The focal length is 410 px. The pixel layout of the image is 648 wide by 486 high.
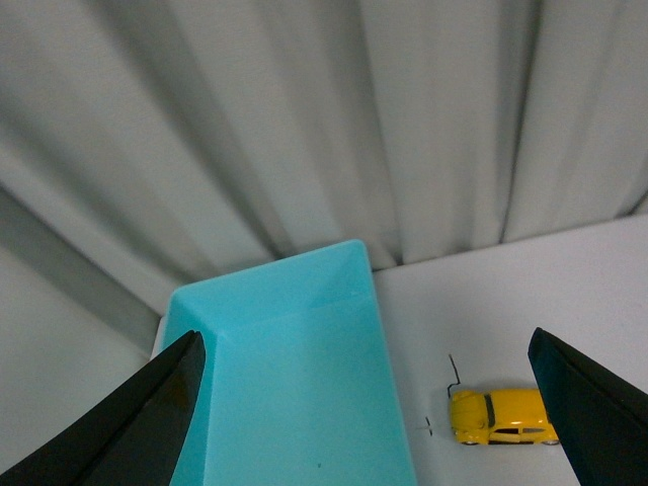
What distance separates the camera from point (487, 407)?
1.215ft

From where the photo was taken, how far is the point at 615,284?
0.444 m

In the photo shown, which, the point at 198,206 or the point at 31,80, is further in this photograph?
the point at 198,206

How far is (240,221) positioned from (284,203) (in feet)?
0.166

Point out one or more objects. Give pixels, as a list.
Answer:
- bin (290, 294)

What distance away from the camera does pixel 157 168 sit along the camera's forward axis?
36.6cm

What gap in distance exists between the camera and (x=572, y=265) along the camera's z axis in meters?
0.471

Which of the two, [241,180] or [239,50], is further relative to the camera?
[241,180]

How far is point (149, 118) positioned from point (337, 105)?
0.155m

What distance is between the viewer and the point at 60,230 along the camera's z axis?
1.395 feet

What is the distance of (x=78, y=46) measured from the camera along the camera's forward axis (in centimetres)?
27.7

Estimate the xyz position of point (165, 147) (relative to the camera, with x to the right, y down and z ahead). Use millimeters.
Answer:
(-135, -87, 345)

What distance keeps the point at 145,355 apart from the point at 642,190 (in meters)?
0.655

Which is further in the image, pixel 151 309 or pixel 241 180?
pixel 151 309

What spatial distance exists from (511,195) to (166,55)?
0.363 m

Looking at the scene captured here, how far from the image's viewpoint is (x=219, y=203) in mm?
401

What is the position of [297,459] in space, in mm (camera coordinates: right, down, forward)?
(-28, 219, 418)

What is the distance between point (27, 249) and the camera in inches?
16.33
